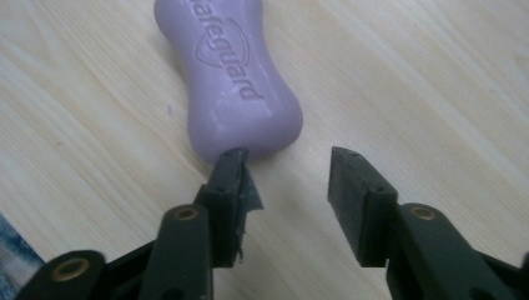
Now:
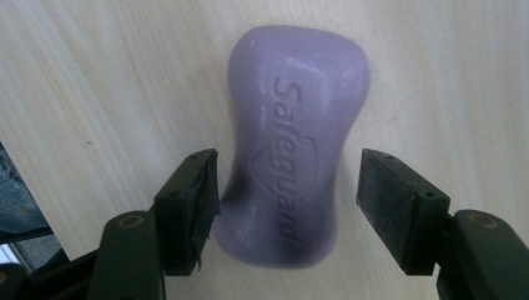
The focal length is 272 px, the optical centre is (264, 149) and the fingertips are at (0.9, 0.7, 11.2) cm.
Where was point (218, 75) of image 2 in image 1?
[154, 46]
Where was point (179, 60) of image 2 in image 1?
[120, 48]
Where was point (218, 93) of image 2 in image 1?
[161, 59]
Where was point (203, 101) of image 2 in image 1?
[151, 70]
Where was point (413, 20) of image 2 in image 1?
out of view
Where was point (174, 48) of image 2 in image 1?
[113, 42]
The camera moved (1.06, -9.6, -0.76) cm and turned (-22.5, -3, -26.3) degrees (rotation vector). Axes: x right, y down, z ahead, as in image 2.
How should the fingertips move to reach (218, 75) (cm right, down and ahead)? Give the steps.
In image 1: (154, 46)
Lens distortion: small
Without the rotation = (154, 46) rotated by (22.5, 3, 26.3) degrees = (240, -153)
Shift in y = -153 − 75 = -228 px
Pixels from centre = -153 − 149 = -302 px
Depth = (focal length × move down − pixels from centre × move ahead) / shift = (272 × (-9.6) − (-302) × (-0.76)) / (-228) = (-2611.2 − 229.52) / (-228) = -2840.72 / (-228) = 12.5 cm
Right of the camera = (x − centre x) × depth / focal length = (218 − 264) × 12.5 / 272 = -2.1 cm
Down from the camera = (y − centre y) × depth / focal length = (75 − 149) × 12.5 / 272 = -3.4 cm
From the fingertips = (right, down, depth) − fingertips = (-2.1, -3.4, 12.5) − (0.9, 0.7, 11.2) = (-3.0, -4.1, 1.3) cm
Between the fingers? no
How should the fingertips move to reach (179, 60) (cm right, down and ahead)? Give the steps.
In image 1: (120, 48)
Lens distortion: small
Without the rotation = (120, 48) rotated by (22.5, 3, 26.3) degrees = (199, -171)
Shift in y = -171 − 60 = -231 px
Pixels from centre = -171 − 149 = -320 px
Depth = (focal length × move down − pixels from centre × move ahead) / shift = (272 × (-9.6) − (-320) × (-0.76)) / (-231) = (-2611.2 − 243.2) / (-231) = -2854.4 / (-231) = 12.4 cm
Right of the camera = (x − centre x) × depth / focal length = (179 − 264) × 12.4 / 272 = -3.9 cm
Down from the camera = (y − centre y) × depth / focal length = (60 − 149) × 12.4 / 272 = -4.1 cm
From the fingertips = (right, down, depth) − fingertips = (-3.9, -4.1, 12.4) − (0.9, 0.7, 11.2) = (-4.8, -4.8, 1.2) cm
Between the fingers? no
